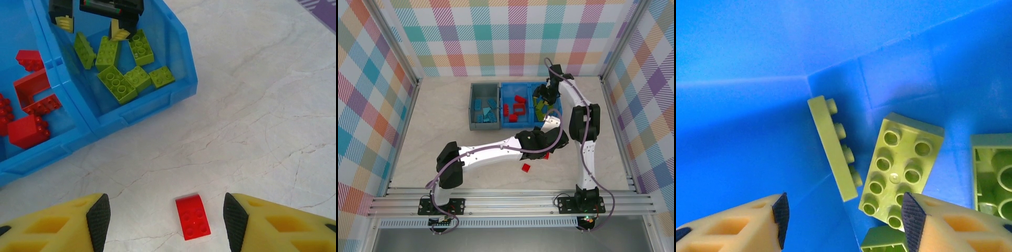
Alignment to the lime plate @ [834, 147], two components please: lateral and vertical.
Left: 0.6 cm, up: 0.8 cm
How much farther forward along the gripper's axis is the lime plate @ [834, 147] than the fingertips?
Around 3.5 cm
